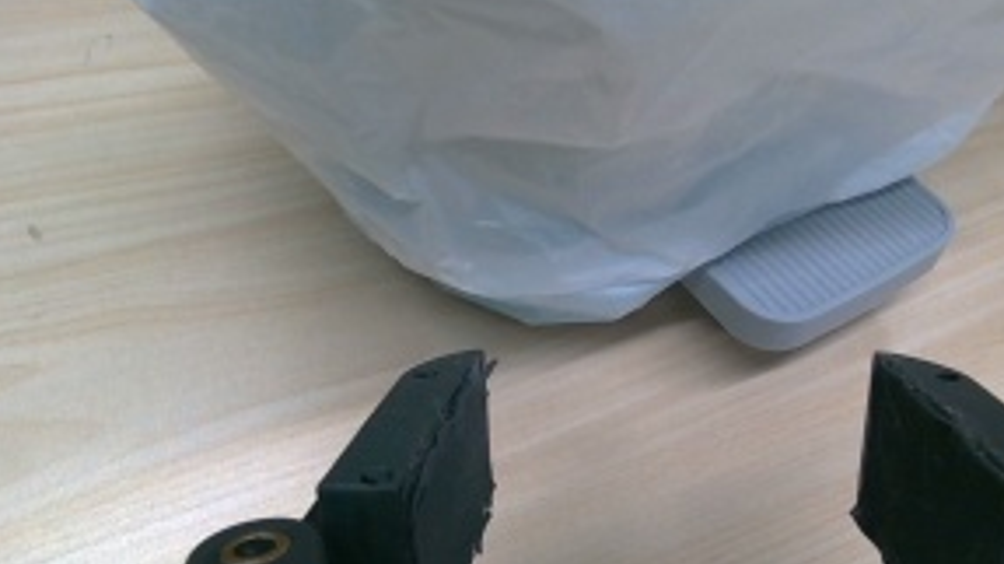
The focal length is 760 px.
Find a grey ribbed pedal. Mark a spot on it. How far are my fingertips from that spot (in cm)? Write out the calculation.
Where the fingertips would meet: pixel (680, 425), depth ≈ 11.4 cm
Grey ribbed pedal: pixel (820, 267), depth ≈ 17.3 cm
Forward = object depth - fingertip depth = 17.3 - 11.4 = 5.9 cm
Right of the fingertips ≈ 3.7 cm
Down from the fingertips ≈ -3.2 cm
Straight-line distance = √(forward² + right² + down²) = √(5.9² + 3.7² + (-3.2)²) = 7.7 cm
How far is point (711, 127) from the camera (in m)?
0.131
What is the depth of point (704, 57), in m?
0.109
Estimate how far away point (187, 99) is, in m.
0.225
